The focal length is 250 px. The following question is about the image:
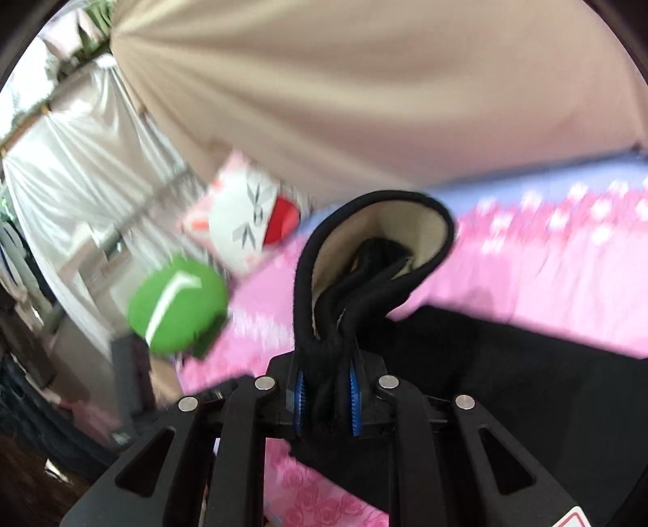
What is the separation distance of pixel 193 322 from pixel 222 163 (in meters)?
0.516

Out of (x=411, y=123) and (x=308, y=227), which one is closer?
(x=411, y=123)

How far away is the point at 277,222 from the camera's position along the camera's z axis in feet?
2.358

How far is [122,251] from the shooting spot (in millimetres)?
608

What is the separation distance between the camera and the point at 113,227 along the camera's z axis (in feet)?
1.925

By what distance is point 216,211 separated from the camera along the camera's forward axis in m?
0.690

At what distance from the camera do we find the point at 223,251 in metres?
0.722

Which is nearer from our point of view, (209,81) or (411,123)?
(411,123)

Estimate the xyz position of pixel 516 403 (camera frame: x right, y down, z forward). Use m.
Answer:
(0.155, 0.106, 0.135)

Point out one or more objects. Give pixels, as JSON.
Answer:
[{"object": "pants", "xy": [332, 324]}]

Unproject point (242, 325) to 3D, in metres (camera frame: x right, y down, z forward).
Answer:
(-0.178, 0.116, 0.512)

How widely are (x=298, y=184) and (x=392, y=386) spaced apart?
65.2 centimetres

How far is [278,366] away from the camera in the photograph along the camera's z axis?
0.091 m

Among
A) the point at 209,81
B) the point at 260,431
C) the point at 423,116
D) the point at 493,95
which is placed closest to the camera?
the point at 260,431

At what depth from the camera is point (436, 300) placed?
0.301 metres

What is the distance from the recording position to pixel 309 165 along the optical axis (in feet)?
1.822

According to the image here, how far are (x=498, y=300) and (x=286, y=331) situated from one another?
30.7 centimetres

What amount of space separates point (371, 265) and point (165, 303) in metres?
0.647
